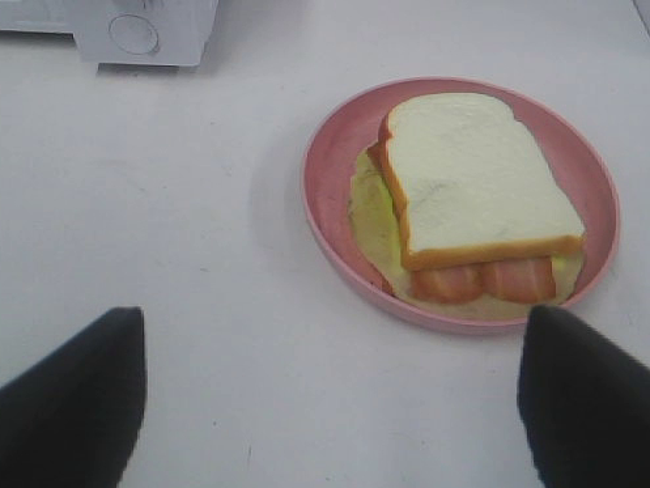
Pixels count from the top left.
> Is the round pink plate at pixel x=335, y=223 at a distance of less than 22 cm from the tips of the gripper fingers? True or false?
False
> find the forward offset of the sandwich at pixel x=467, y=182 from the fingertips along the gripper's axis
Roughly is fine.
27 cm
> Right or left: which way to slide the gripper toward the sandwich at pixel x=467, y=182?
Right
